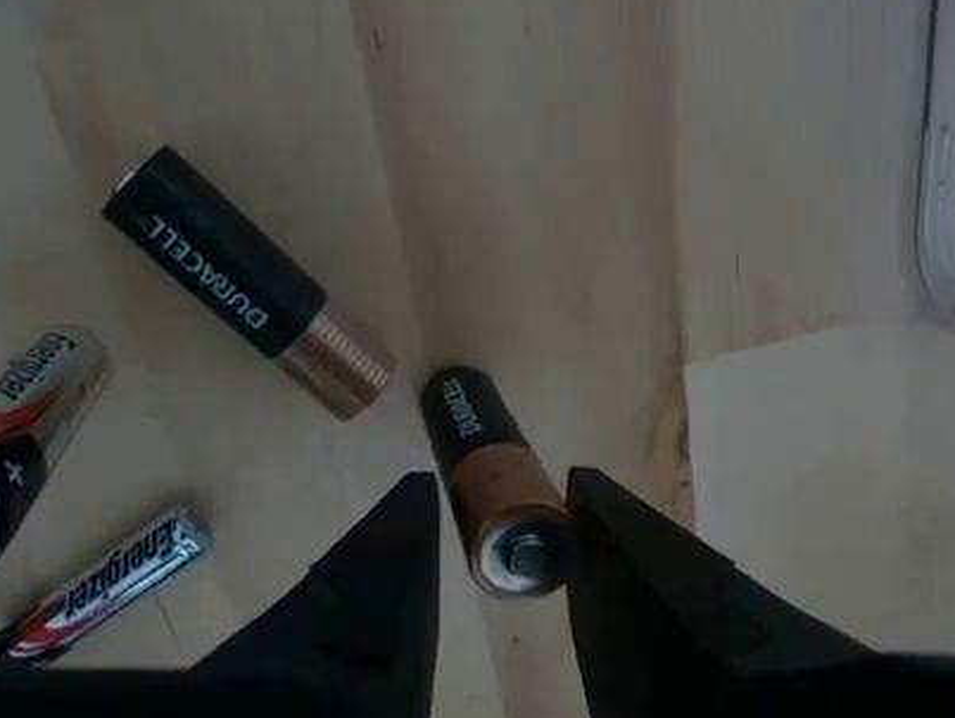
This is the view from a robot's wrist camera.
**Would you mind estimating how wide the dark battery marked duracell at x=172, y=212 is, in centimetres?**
1.3 centimetres.

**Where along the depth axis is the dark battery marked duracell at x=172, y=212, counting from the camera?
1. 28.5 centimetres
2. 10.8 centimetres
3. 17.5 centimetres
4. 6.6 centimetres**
2

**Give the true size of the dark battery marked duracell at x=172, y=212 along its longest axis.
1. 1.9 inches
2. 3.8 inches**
1

